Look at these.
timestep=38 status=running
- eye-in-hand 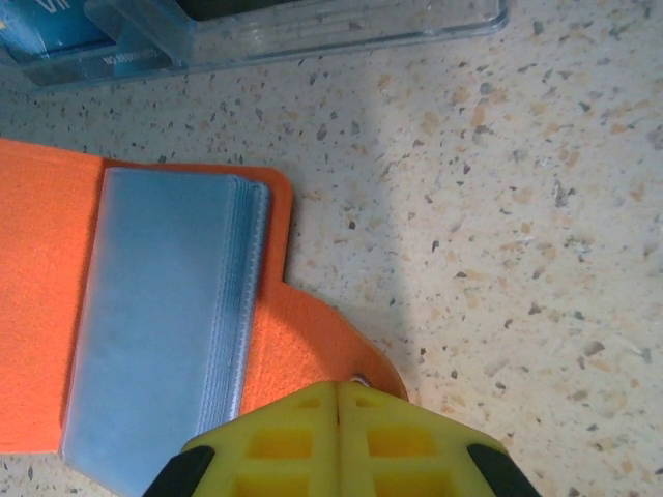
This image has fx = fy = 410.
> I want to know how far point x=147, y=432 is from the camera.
114 mm
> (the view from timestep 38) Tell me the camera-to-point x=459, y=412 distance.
90 mm
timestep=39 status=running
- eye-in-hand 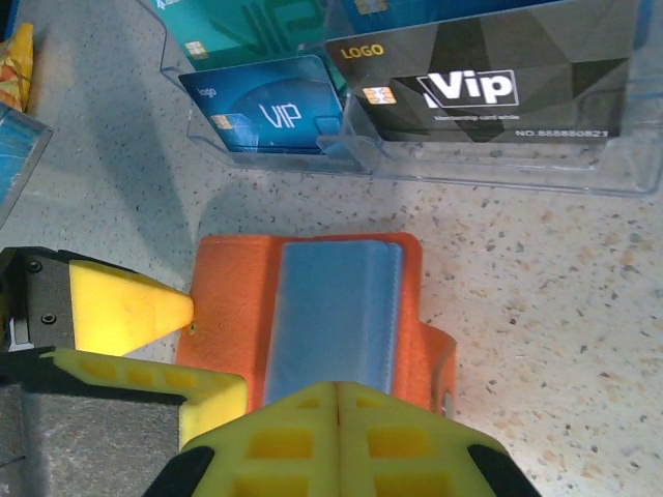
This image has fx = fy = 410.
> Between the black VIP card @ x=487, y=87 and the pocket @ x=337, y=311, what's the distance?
91 mm
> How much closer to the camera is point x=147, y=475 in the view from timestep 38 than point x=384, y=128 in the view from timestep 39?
52 mm
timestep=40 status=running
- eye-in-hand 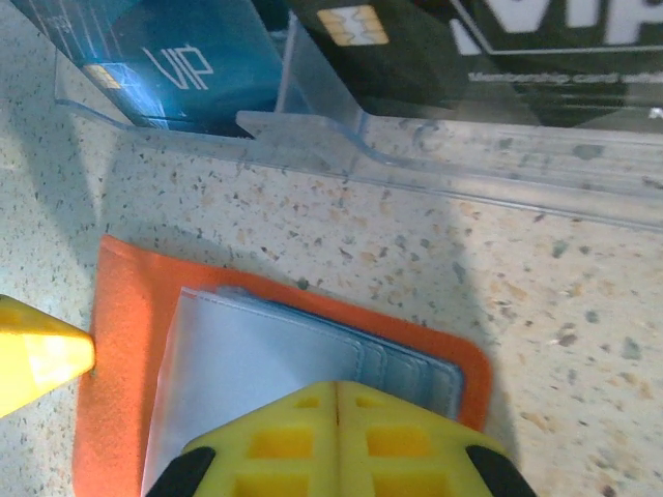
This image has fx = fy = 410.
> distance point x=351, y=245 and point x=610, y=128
58 mm
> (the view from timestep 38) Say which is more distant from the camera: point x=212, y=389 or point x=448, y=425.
Point x=212, y=389
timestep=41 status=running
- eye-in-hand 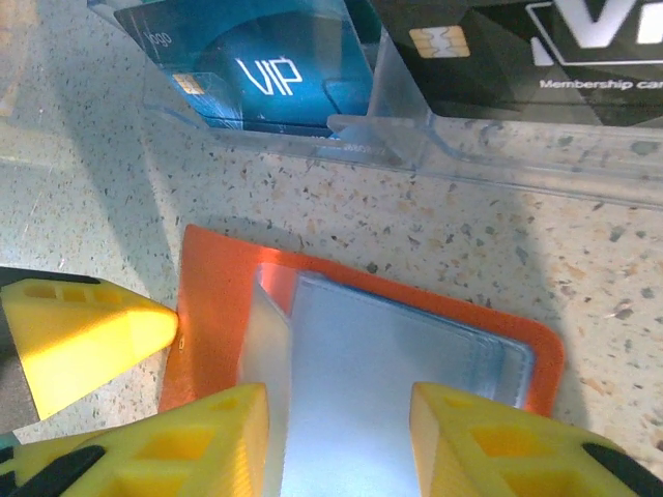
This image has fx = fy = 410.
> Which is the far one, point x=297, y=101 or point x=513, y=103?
Point x=297, y=101
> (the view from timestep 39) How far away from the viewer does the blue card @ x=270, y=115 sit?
179 mm
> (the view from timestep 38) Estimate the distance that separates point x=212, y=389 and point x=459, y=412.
62 mm
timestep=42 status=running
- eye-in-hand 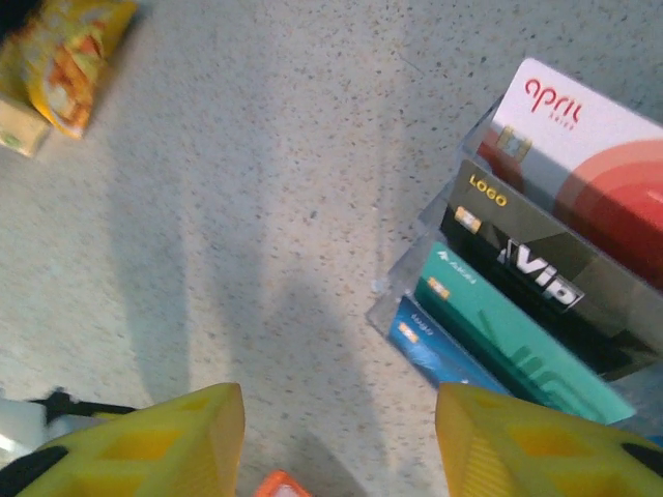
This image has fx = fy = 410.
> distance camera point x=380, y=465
215 mm
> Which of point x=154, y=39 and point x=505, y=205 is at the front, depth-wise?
Point x=505, y=205
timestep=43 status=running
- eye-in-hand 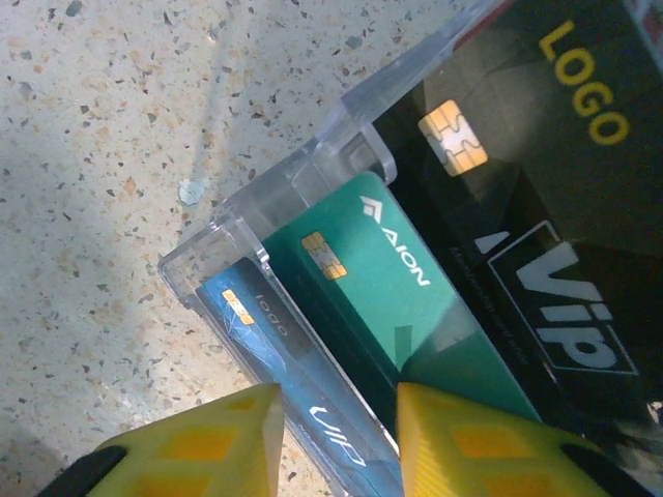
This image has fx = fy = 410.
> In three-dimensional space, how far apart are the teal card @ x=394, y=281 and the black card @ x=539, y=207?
26 mm
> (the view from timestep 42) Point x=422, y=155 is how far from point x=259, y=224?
116 mm
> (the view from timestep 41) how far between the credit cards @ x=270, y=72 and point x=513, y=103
61 mm
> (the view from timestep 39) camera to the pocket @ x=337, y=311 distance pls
154 mm
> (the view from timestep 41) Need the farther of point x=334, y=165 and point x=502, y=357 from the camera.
Point x=334, y=165
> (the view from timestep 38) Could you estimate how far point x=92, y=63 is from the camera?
149 mm
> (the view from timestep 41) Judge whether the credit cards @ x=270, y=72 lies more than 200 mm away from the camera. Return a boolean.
False
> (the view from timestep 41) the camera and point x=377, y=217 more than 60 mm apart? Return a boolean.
True
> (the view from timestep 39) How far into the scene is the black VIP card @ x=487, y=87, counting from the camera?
125 mm
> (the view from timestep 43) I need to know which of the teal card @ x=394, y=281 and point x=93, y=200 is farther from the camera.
Point x=93, y=200
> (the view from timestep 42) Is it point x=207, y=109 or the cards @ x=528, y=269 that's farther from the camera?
Point x=207, y=109
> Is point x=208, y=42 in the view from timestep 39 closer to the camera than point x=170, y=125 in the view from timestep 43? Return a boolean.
False
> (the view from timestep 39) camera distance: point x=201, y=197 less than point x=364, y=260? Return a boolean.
False
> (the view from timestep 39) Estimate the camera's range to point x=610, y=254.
126 mm
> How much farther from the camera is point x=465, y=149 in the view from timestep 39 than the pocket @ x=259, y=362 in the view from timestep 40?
48 mm
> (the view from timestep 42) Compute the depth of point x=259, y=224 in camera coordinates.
278 mm
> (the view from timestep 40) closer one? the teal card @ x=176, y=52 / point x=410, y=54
Point x=410, y=54
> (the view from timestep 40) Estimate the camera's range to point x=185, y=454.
62 mm
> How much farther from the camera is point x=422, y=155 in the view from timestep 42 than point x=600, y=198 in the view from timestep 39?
118 mm
